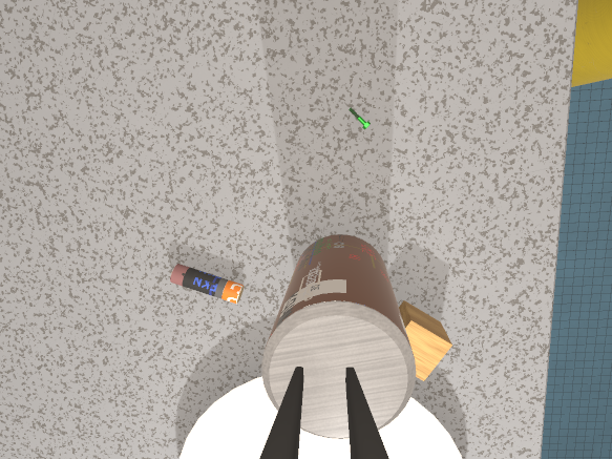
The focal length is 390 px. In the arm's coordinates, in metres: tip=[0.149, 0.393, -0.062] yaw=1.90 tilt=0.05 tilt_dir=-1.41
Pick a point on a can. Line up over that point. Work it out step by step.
Can: pixel (339, 334)
Where the gripper would land: (326, 358)
Gap right in the picture ≈ 0.005 m
Gap up in the picture ≈ 0.011 m
Picture right, in the arm's axes = (cos(yaw), sin(yaw)) = (cos(1.90), sin(1.90)) = (-0.323, 0.946)
Picture up, in the arm's axes = (-sin(yaw), cos(yaw)) = (-0.946, -0.323)
Move = gap right · picture right + gap up · picture up = 0.005 · (-0.323, 0.946) + 0.011 · (-0.946, -0.323) = (-0.012, 0.001) m
Goal = tip + move = (0.149, 0.393) + (-0.012, 0.001) = (0.137, 0.394) m
Length of the move = √((-0.012)² + 0.001²) = 0.012 m
Lined up already (within 0.02 m)? 0.012 < 0.02, so yes
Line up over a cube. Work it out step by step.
Cube: pixel (424, 338)
Where the gripper would land: (326, 358)
Gap right in the picture ≈ 0.059 m
Gap up in the picture ≈ -0.039 m, ignoring height (the point only appears above the landing spot because of the viewpoint)
Picture right, in the arm's axes = (cos(yaw), sin(yaw)) = (cos(1.90), sin(1.90)) = (-0.323, 0.946)
Picture up, in the arm's axes = (-sin(yaw), cos(yaw)) = (-0.946, -0.323)
Move = gap right · picture right + gap up · picture up = 0.059 · (-0.323, 0.946) + (-0.039) · (-0.946, -0.323) = (0.018, 0.068) m
Goal = tip + move = (0.149, 0.393) + (0.018, 0.068) = (0.167, 0.461) m
Length of the move = √(0.018² + 0.068²) = 0.070 m
Lined up already (within 0.02 m)? 0.070 ≥ 0.02, so no
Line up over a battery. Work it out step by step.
Battery: pixel (207, 283)
Where the gripper would land: (326, 358)
Gap right in the picture ≈ -0.089 m
Gap up in the picture ≈ -0.011 m, ignoring height (the point only appears above the landing spot because of the viewpoint)
Picture right, in the arm's axes = (cos(yaw), sin(yaw)) = (cos(1.90), sin(1.90)) = (-0.323, 0.946)
Picture up, in the arm's axes = (-sin(yaw), cos(yaw)) = (-0.946, -0.323)
Move = gap right · picture right + gap up · picture up = -0.089 · (-0.323, 0.946) + (-0.011) · (-0.946, -0.323) = (0.039, -0.081) m
Goal = tip + move = (0.149, 0.393) + (0.039, -0.081) = (0.188, 0.312) m
Length of the move = √(0.039² + (-0.081)²) = 0.090 m
Lined up already (within 0.02 m)? 0.090 ≥ 0.02, so no
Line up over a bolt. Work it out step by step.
Bolt: pixel (360, 119)
Where the gripper would land: (326, 358)
Gap right in the picture ≈ 0.016 m
Gap up in the picture ≈ 0.100 m
Picture right, in the arm's axes = (cos(yaw), sin(yaw)) = (cos(1.90), sin(1.90)) = (-0.323, 0.946)
Picture up, in the arm's axes = (-sin(yaw), cos(yaw)) = (-0.946, -0.323)
Move = gap right · picture right + gap up · picture up = 0.016 · (-0.323, 0.946) + 0.100 · (-0.946, -0.323) = (-0.100, -0.017) m
Goal = tip + move = (0.149, 0.393) + (-0.100, -0.017) = (0.049, 0.376) m
Length of the move = √((-0.100)² + (-0.017)²) = 0.101 m
Lined up already (within 0.02 m)? 0.101 ≥ 0.02, so no
